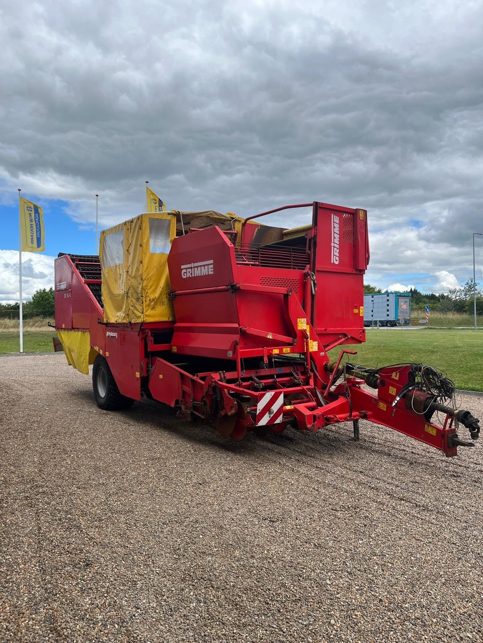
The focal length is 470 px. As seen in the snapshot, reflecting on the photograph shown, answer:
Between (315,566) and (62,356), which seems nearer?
(315,566)

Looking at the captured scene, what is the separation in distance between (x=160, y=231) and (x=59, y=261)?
13.9ft

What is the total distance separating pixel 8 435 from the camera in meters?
6.33

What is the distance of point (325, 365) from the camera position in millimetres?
6238

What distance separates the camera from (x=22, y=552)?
3266 mm

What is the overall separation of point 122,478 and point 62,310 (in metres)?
6.44

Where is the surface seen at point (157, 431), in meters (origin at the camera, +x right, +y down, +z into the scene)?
(-1.18, 1.56, 6.67)

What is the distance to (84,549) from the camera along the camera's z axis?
330 cm

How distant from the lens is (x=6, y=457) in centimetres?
535

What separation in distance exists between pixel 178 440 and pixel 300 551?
3149mm

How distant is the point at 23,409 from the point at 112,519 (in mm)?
5104

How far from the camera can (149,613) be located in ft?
8.52

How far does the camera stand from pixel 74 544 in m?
3.36

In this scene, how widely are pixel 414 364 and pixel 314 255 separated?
1891 mm

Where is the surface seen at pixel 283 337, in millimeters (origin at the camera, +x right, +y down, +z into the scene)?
(521, 195, 5805)

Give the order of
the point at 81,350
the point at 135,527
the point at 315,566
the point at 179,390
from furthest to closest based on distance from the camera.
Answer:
1. the point at 81,350
2. the point at 179,390
3. the point at 135,527
4. the point at 315,566

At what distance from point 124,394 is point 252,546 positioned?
456 centimetres

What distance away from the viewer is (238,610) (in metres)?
2.64

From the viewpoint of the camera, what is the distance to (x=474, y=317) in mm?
40812

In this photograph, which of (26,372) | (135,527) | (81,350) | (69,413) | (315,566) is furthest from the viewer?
(26,372)

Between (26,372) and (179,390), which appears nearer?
(179,390)

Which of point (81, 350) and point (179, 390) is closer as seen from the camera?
point (179, 390)

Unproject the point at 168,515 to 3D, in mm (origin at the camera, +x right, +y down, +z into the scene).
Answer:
(-594, 1577, 3848)
